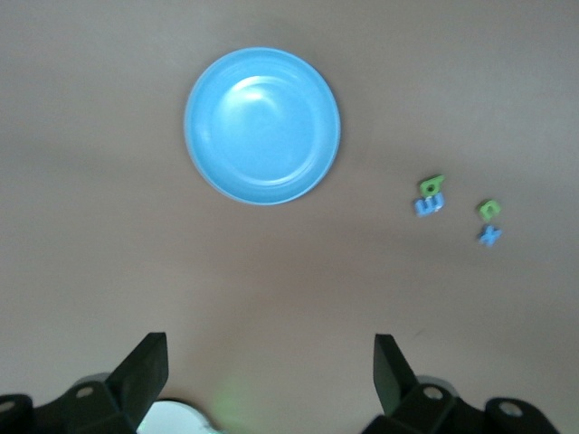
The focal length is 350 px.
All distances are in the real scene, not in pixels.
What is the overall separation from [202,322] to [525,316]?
1.750 ft

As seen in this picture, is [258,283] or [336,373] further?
[336,373]

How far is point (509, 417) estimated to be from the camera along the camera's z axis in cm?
9.2

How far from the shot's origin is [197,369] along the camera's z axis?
62.2 centimetres

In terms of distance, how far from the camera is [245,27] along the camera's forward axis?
438 millimetres

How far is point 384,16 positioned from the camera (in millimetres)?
430

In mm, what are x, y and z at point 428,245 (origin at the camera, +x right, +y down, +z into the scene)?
(206, 37, 531)

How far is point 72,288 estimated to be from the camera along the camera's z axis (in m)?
0.571

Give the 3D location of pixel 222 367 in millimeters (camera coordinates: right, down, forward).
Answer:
(-125, 260, 619)

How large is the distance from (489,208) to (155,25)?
51.9 centimetres

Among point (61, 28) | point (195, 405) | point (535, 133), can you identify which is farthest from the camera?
point (195, 405)

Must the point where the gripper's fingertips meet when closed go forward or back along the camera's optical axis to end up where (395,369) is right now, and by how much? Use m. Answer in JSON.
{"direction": "back", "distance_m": 0.045}

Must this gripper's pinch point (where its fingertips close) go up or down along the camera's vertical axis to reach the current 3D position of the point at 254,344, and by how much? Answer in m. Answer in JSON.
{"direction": "down", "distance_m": 0.151}

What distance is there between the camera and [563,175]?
49.1 centimetres

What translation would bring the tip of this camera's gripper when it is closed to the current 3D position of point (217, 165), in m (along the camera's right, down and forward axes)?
(-0.093, -0.138, 0.321)

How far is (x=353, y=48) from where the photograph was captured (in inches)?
17.42

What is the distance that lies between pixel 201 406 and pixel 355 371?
0.296 m

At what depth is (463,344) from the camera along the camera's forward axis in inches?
23.25

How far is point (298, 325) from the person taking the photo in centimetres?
58.5

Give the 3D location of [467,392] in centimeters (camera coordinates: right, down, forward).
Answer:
(31.6, 31.1, 62.7)

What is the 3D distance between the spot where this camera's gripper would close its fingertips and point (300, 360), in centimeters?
48.1

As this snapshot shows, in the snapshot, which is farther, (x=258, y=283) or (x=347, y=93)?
(x=258, y=283)

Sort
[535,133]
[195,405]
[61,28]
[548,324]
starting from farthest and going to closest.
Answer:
[195,405], [548,324], [535,133], [61,28]

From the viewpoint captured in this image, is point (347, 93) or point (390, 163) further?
point (390, 163)

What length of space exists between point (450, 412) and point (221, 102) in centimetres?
44.3

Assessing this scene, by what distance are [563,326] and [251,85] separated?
2.051 ft

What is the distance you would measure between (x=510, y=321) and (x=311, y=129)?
45.3cm
